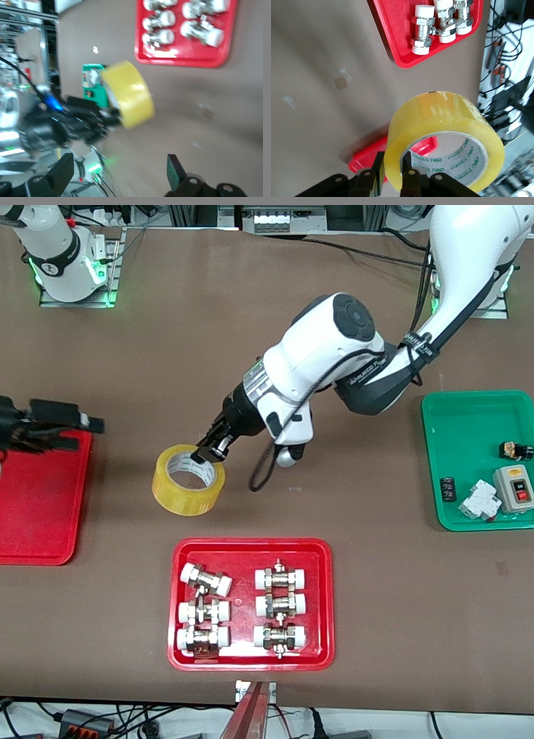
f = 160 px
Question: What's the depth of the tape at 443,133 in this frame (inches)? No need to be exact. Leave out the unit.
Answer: 5

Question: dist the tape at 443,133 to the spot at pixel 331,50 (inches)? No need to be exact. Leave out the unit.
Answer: 12

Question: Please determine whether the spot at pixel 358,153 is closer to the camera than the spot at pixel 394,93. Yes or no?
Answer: no

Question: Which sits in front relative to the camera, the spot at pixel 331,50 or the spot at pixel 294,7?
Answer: spot at pixel 294,7

